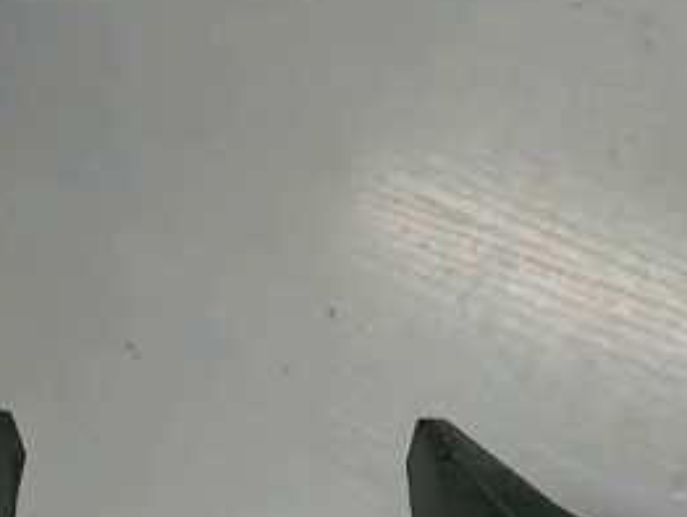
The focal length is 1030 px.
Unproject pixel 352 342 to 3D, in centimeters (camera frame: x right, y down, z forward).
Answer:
(0.2, 2.5, 30.2)

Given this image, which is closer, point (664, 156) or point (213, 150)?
point (664, 156)

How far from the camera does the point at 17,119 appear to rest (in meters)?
0.38

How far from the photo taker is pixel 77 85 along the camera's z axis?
37.0 cm

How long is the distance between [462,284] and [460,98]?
0.05 m

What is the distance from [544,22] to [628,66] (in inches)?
1.06

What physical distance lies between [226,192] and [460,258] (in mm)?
84

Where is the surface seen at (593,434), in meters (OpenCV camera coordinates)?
(0.063, 0.045, 0.266)

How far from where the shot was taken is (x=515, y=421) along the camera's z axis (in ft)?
0.91

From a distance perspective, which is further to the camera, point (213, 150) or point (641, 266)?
point (213, 150)

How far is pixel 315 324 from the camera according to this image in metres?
0.31

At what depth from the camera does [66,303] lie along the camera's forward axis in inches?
14.12

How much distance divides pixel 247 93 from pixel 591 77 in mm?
109

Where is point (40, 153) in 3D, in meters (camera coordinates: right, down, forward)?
(-0.112, -0.039, 0.374)

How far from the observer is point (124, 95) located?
357 mm

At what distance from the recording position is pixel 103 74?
36.4cm

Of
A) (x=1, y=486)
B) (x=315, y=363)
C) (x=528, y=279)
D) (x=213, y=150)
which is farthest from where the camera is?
(x=213, y=150)

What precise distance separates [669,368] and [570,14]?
0.10 meters

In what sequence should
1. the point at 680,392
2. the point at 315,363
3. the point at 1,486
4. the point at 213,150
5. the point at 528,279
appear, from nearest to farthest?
the point at 1,486 → the point at 680,392 → the point at 528,279 → the point at 315,363 → the point at 213,150

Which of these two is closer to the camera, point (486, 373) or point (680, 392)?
point (680, 392)

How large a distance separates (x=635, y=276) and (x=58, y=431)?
20.1 cm

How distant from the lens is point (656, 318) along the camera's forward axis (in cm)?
26.3

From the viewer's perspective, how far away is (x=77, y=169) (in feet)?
1.20
